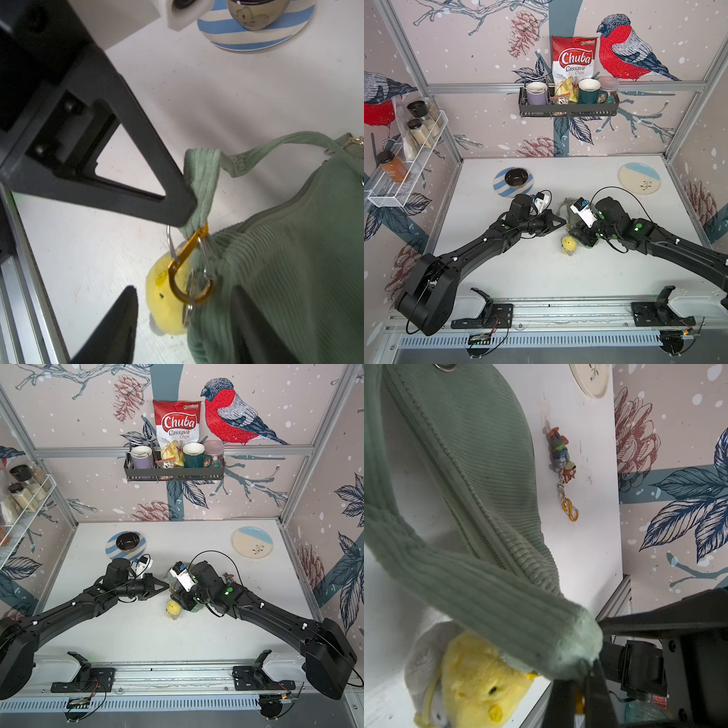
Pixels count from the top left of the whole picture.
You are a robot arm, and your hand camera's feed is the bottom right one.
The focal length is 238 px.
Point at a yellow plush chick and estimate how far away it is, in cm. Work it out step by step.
Pixel: (474, 685)
Endpoints: (441, 668), (511, 717)
Size in the image = √((511 − 441)² + (717 − 668)²) = 85 px
True size ≈ 4.8 cm
Distance from the camera = focal length × true size ÷ size in the image = 238 × 4.8 ÷ 85 = 13.4 cm
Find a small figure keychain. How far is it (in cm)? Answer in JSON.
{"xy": [562, 462], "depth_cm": 36.3}
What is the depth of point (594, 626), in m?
0.09
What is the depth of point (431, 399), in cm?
17.8
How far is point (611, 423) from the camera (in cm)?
60.5
